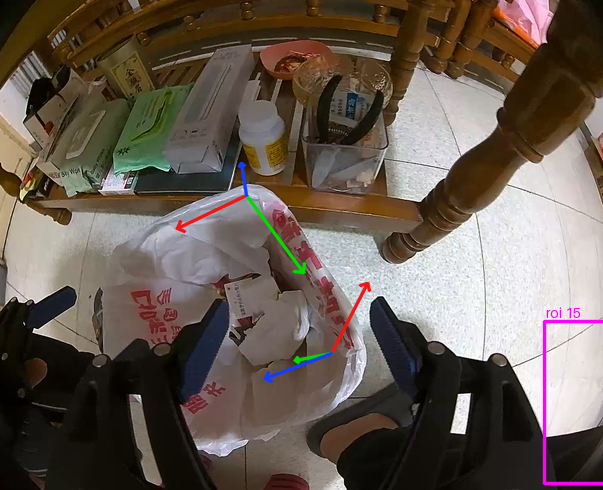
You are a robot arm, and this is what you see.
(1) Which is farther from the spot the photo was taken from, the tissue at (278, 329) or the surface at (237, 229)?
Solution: The tissue at (278, 329).
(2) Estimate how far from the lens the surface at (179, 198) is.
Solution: 271 mm.
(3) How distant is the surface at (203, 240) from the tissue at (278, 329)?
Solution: 152 mm.
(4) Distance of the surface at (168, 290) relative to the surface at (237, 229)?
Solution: 138 mm.
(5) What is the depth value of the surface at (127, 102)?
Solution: 274 mm.
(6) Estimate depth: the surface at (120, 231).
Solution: 449 mm.
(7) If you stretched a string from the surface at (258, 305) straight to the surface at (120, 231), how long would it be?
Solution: 403 mm.
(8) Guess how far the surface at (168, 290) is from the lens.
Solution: 278 mm.
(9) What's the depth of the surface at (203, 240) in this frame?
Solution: 235 mm.
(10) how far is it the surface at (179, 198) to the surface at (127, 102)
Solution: 239 mm.
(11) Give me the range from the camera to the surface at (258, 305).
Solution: 336 mm.
